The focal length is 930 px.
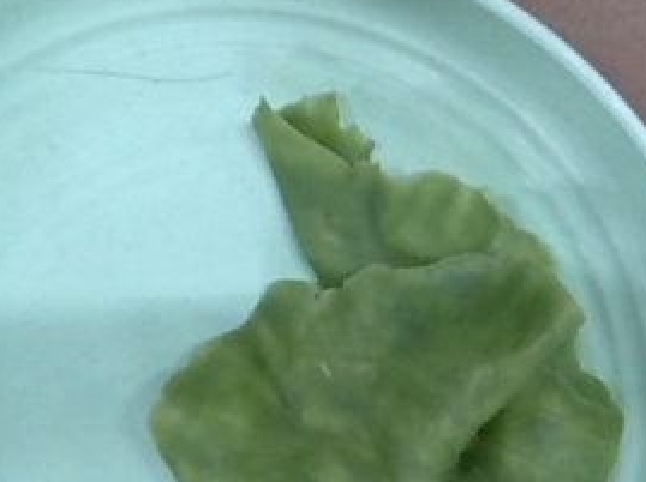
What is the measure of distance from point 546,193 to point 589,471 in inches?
2.14

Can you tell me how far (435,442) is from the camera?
167 mm

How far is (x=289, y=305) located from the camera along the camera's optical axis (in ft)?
0.591

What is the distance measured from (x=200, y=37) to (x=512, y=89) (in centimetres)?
5.9

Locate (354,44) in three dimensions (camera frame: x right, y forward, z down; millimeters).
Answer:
(6, 178, -37)

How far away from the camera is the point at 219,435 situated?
17.8 centimetres

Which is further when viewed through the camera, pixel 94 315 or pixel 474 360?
pixel 94 315

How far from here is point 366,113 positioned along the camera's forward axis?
0.181 metres

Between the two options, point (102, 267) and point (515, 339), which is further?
point (102, 267)

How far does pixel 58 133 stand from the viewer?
0.186 meters

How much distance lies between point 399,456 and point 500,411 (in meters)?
0.021

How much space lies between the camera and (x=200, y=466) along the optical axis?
7.03 inches

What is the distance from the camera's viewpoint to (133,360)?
19.3 centimetres

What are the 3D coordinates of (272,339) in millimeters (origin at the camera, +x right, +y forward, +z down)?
(-9, 180, 19)

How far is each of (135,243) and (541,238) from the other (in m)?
0.079

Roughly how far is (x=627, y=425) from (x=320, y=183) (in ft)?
0.253

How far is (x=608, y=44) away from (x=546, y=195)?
36 millimetres

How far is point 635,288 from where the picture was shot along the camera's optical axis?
174 mm

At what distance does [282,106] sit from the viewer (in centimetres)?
18.2

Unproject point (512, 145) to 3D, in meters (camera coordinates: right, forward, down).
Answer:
(0.037, 0.177, -0.019)
